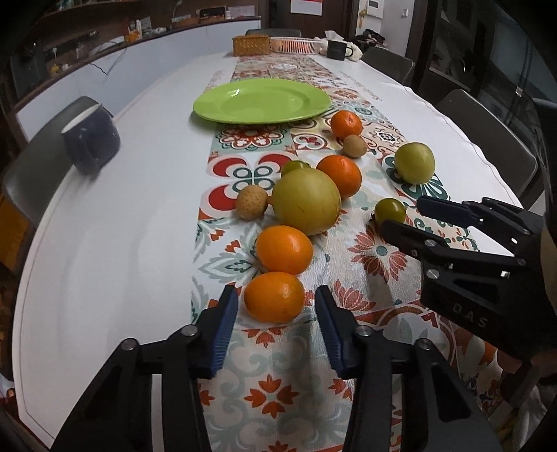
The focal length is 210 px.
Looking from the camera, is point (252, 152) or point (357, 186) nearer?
point (357, 186)

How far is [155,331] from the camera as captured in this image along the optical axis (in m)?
0.12

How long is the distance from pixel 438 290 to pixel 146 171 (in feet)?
0.95

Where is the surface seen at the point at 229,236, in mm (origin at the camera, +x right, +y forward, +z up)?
(-37, 166, 0)

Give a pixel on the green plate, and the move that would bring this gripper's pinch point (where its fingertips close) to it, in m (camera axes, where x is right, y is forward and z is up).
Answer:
(261, 101), offset (-0.024, 0.177, 0.262)

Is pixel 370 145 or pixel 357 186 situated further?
pixel 370 145

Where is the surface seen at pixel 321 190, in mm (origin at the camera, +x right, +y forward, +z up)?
(30, 136, 30)

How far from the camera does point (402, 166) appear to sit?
0.621ft

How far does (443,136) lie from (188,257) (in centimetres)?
49.6

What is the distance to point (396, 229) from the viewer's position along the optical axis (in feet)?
0.43

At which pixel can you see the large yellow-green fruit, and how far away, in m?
[306,201], 0.135 m

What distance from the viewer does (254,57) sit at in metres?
0.63

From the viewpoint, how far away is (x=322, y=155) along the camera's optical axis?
227mm

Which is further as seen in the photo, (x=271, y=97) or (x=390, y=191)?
(x=271, y=97)

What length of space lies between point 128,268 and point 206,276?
0.07 meters

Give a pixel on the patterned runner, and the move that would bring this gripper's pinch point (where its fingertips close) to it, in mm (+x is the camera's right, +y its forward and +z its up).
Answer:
[279, 393], offset (2, -26, -60)

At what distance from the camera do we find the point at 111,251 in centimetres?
15.6

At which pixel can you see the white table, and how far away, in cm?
(104,243), 16.0 cm

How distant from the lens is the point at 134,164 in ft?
0.74

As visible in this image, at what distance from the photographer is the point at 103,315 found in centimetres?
12.3

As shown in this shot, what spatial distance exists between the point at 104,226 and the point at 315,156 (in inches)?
9.62

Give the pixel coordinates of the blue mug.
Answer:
[91,143]
